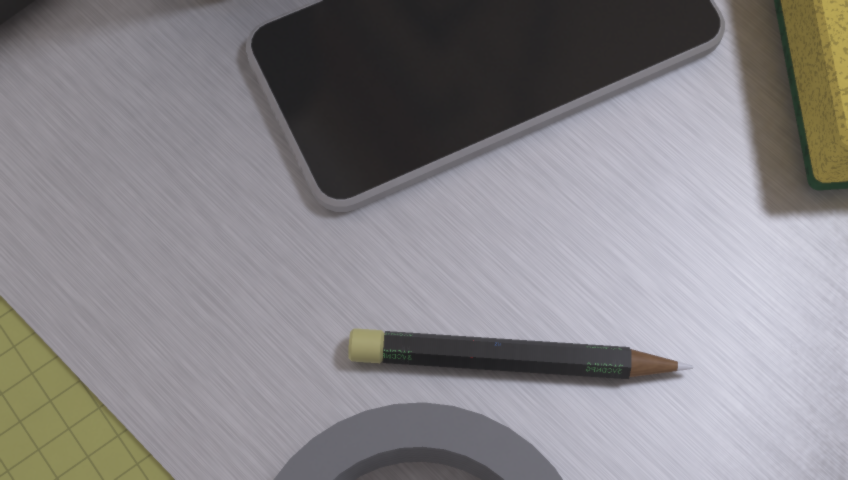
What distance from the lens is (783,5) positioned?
470 mm

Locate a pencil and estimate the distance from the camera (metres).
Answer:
(505, 354), 0.425 metres

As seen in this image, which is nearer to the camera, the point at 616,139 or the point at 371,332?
the point at 371,332

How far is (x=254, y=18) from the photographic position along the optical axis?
18.77 inches

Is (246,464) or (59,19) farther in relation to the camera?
(59,19)

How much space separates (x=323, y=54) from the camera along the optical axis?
463mm

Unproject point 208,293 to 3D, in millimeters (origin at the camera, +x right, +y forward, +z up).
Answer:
(-71, 441, -18)

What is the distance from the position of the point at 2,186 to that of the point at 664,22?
0.772 ft

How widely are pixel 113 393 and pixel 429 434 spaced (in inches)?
4.16

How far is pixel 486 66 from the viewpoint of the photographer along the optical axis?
0.462 m

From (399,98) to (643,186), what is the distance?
0.089 metres

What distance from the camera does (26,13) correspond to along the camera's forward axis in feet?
1.564

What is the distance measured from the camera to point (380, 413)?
40.4 centimetres

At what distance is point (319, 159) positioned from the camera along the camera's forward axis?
44.9 centimetres

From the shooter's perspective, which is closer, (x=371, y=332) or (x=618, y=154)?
(x=371, y=332)

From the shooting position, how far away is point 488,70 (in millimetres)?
461

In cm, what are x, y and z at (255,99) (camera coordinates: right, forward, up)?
(-5.9, 46.6, 4.9)

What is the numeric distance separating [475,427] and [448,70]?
0.425 ft
